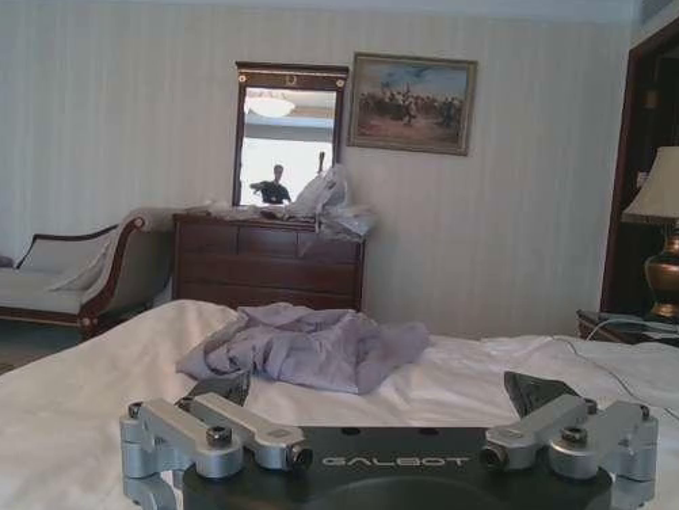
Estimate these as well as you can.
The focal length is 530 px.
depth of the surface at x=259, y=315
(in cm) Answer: I'd say 128 cm.
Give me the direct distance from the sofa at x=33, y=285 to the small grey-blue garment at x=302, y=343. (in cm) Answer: Close to 269 cm.
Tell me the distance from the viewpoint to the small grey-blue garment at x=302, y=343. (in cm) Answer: Around 113 cm.
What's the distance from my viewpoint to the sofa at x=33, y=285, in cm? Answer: Somewhere near 318 cm.
